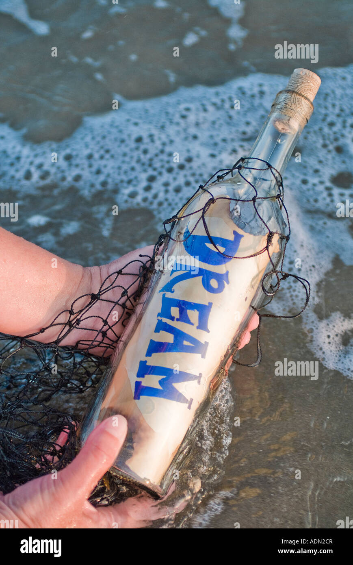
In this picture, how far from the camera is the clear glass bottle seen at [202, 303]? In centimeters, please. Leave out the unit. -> 36.6
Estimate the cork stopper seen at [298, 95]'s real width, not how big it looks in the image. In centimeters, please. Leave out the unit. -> 2.4
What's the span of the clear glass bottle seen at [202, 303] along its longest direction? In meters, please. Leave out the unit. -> 0.295
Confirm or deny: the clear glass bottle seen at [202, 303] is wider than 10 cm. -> No.
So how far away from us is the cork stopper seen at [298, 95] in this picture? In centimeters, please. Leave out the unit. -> 40.1
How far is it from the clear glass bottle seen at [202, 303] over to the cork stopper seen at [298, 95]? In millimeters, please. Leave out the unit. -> 165
